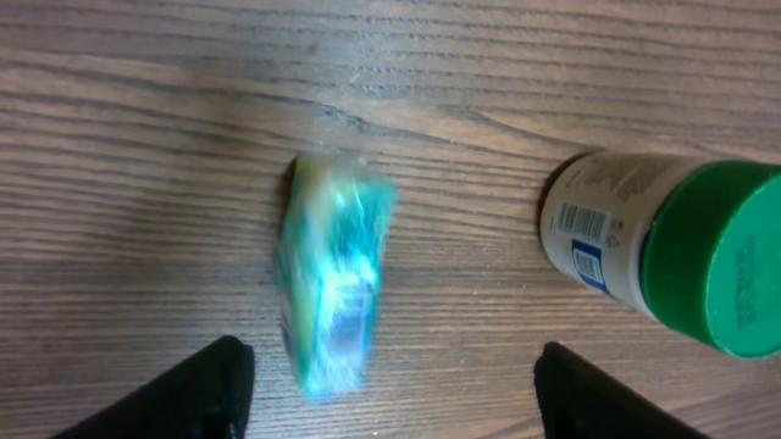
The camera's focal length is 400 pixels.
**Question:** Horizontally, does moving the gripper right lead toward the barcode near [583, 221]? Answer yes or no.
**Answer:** Yes

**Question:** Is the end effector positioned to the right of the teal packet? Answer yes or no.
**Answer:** Yes

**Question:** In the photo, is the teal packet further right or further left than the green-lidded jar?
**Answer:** left

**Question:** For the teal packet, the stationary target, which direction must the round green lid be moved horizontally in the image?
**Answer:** left

